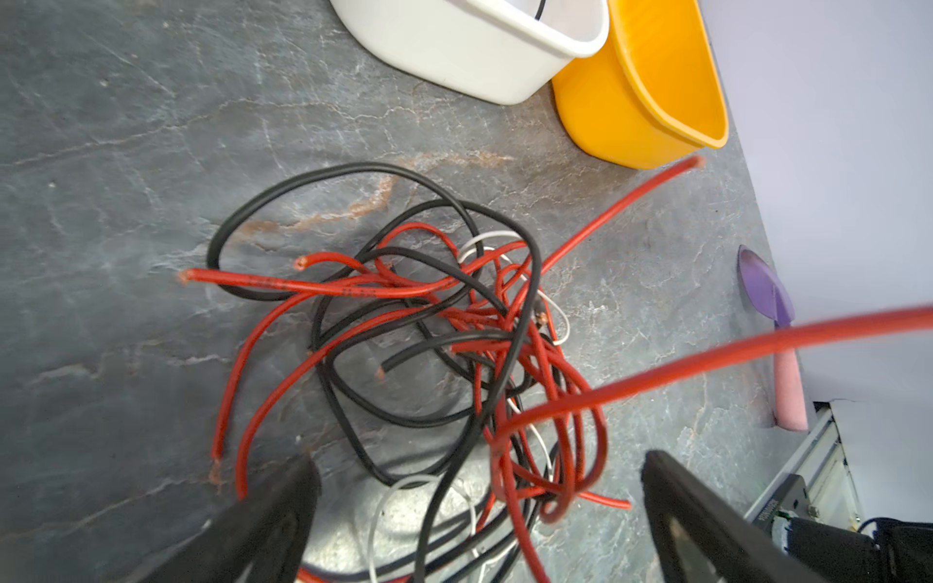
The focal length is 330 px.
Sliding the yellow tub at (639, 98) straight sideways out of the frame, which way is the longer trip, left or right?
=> left
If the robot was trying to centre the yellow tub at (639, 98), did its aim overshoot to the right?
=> no
